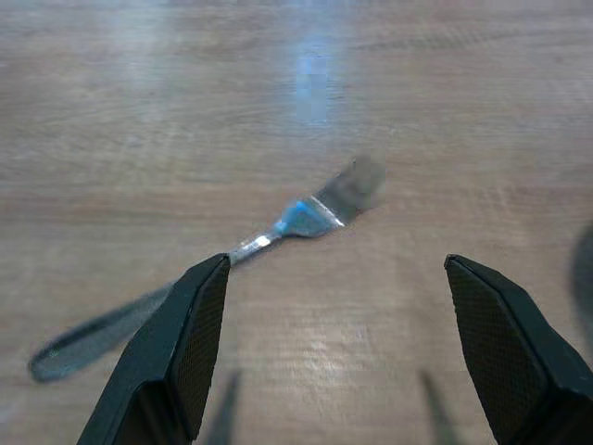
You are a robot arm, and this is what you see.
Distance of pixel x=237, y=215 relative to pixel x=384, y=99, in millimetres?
137 mm.
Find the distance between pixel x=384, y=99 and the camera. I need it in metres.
0.253 m.
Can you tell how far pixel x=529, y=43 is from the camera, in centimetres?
30.5 cm.
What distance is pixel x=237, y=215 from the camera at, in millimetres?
184 mm.
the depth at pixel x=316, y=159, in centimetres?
21.2 cm.
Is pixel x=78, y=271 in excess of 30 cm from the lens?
No.
